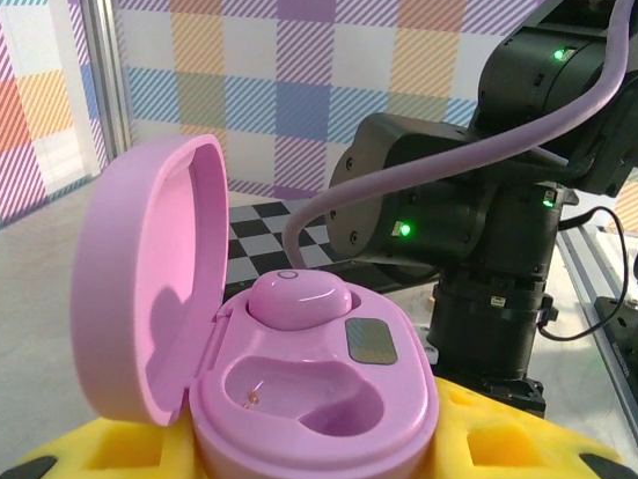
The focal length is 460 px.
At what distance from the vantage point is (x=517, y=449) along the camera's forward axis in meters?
0.066

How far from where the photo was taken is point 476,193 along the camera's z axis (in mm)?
218

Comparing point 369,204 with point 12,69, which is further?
point 12,69

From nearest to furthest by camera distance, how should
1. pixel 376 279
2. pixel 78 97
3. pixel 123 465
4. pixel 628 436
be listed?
pixel 123 465, pixel 628 436, pixel 376 279, pixel 78 97

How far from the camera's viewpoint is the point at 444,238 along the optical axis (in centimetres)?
21.2

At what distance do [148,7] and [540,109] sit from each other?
2.257 ft

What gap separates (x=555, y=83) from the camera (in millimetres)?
206

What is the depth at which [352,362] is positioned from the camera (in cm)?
7.5

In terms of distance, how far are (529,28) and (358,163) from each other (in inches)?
4.59

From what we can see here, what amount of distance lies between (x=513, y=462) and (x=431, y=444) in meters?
0.013

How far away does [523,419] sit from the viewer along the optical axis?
7.0 centimetres

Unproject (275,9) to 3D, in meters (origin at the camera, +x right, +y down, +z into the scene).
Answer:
(-0.065, -0.338, 0.661)

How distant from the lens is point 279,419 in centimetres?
6.2

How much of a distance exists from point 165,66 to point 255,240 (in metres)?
0.415

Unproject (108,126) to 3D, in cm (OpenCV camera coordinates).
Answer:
(-36.9, -19.8, 78.5)

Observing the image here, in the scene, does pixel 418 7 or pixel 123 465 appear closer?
pixel 123 465

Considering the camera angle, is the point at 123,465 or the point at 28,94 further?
the point at 28,94

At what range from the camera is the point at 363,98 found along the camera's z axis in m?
0.688

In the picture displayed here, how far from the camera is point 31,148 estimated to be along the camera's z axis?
0.649 m

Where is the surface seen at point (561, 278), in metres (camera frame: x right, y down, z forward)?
(0.292, 0.047, 0.550)

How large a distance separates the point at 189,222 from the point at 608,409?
0.413 metres

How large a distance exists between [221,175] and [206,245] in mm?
17

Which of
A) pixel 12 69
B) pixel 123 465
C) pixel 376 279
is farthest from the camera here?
pixel 12 69
